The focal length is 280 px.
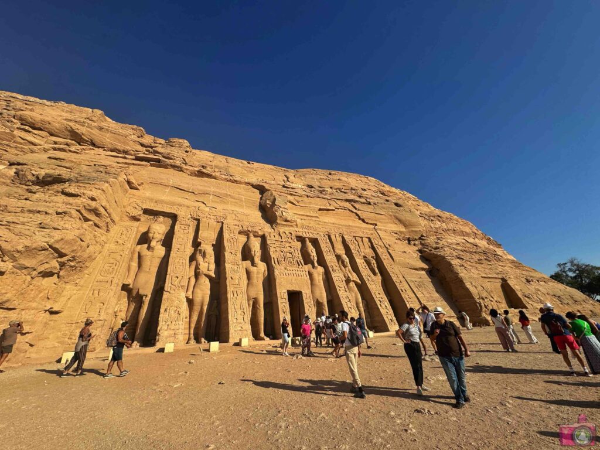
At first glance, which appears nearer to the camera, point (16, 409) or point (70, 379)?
point (16, 409)

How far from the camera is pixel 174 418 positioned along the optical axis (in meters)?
3.96

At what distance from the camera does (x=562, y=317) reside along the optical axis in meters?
5.84

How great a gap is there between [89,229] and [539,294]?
28054 mm

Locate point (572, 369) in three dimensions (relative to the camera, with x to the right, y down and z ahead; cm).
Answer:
(527, 280, 536)

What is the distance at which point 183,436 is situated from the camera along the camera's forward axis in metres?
3.37

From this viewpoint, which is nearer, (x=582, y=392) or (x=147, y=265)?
(x=582, y=392)

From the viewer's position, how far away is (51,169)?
12938 millimetres

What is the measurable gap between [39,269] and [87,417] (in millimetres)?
7836

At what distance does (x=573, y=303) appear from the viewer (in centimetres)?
1977

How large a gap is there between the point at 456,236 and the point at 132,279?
82.3ft

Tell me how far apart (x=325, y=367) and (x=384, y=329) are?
9766 millimetres

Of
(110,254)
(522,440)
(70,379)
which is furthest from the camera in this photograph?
(110,254)

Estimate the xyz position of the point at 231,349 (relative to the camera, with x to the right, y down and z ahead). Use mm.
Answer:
(-2532, 4579, 10172)

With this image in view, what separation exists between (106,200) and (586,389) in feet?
53.4

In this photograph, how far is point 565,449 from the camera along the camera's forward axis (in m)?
2.67

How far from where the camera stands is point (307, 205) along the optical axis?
2108 cm

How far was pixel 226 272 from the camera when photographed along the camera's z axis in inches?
559

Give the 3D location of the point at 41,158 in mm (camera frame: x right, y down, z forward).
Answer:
(-13051, -3363, 13984)

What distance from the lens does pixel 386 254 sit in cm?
2014

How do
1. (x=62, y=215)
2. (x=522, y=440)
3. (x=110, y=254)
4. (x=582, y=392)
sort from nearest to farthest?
(x=522, y=440) → (x=582, y=392) → (x=62, y=215) → (x=110, y=254)

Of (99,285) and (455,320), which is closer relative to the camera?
(99,285)

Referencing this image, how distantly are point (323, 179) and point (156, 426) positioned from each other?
2349cm
